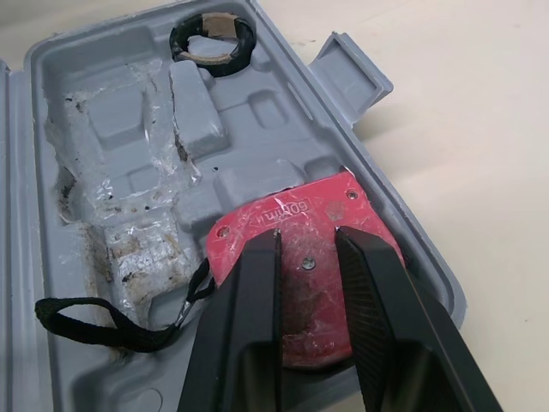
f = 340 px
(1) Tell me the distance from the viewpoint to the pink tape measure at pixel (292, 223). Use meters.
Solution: The pink tape measure at pixel (292, 223) has a depth from the camera of 0.108m.
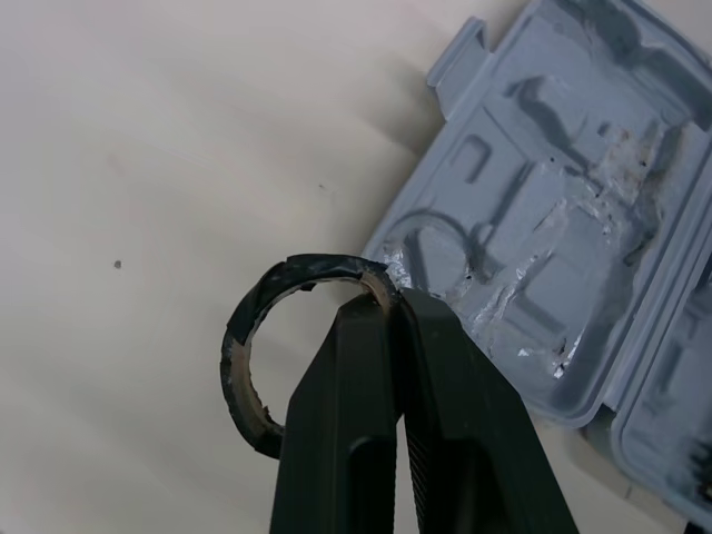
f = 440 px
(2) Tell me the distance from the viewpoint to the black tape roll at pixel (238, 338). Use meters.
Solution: The black tape roll at pixel (238, 338) has a depth from the camera of 0.085m.
